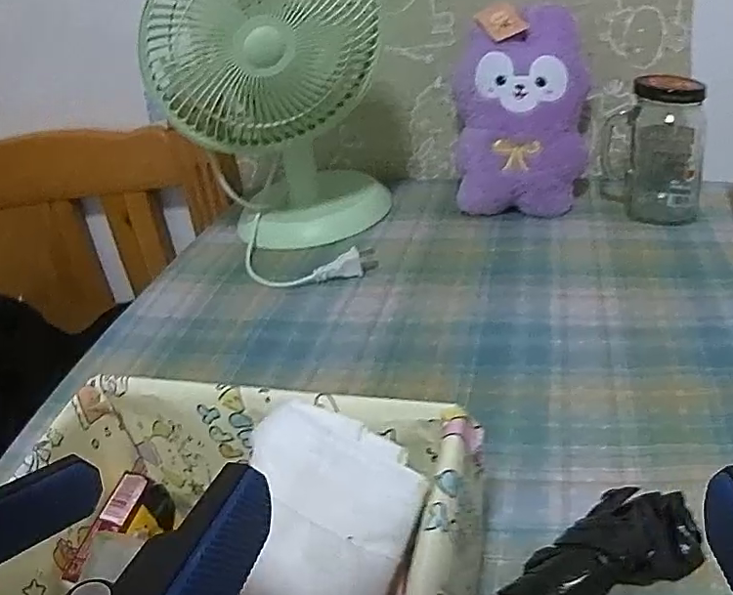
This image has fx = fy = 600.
Estimate how far the spot at pixel column 78, row 350 lies from the spot at pixel column 401, row 173 in the physical scene. [centimeters] Reply in plain English.
My estimate is 61.0 centimetres.
Does the spot at pixel column 336, row 58 fall at a range of less than 100 centimetres from the camera? (yes/no)
yes
How far back from the lens is the spot at pixel column 544, row 410? [centimeters] Reply in plain English.
I'd estimate 35.6 centimetres.
What distance separates the spot at pixel column 78, row 533 from the camera? [centimeters] Reply in plain English.
Around 25.6 centimetres.
does the spot at pixel column 78, row 350 sit closer to the lens than the spot at pixel column 401, row 173 does
(yes/no)
no
